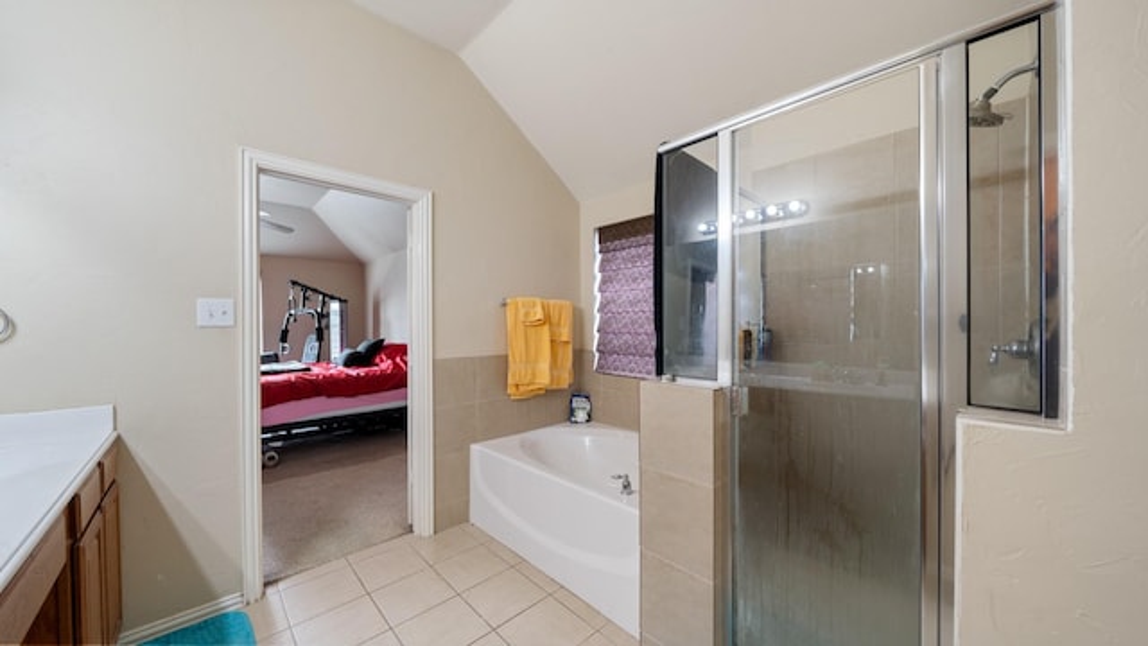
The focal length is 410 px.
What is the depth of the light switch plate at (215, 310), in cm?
165.3
